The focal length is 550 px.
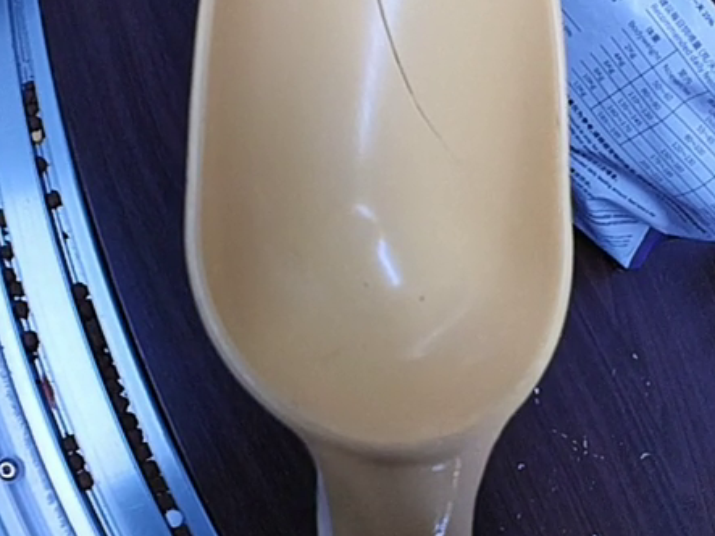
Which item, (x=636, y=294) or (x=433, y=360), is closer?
(x=433, y=360)

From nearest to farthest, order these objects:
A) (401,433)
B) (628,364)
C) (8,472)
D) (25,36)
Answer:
(401,433), (8,472), (25,36), (628,364)

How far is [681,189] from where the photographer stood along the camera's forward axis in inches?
8.68

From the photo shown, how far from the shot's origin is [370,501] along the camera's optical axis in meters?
0.068

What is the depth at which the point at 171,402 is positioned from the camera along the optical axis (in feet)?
0.755

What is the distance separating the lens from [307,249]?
84 millimetres

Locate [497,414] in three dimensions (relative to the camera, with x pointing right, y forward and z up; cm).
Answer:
(1.9, 7.0, -1.9)

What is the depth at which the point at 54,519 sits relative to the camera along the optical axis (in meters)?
0.195

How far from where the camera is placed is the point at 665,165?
0.215 meters

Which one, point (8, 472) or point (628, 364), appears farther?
point (628, 364)

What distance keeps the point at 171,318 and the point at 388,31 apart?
0.623 ft

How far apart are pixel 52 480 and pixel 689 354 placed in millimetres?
408

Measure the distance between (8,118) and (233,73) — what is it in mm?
230

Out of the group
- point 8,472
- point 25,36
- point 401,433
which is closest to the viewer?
point 401,433

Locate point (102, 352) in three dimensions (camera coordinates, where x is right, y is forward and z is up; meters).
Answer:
(-0.115, 0.226, -0.037)

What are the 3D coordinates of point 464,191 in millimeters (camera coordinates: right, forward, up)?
(17, 86, 12)

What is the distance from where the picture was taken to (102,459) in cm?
21.2

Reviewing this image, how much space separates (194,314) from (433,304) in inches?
7.25

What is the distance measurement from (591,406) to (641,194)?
0.442ft

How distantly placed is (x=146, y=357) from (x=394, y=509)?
192 millimetres

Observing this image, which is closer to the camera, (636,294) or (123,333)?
(123,333)

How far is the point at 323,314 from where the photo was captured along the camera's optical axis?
82mm

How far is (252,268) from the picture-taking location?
0.258ft
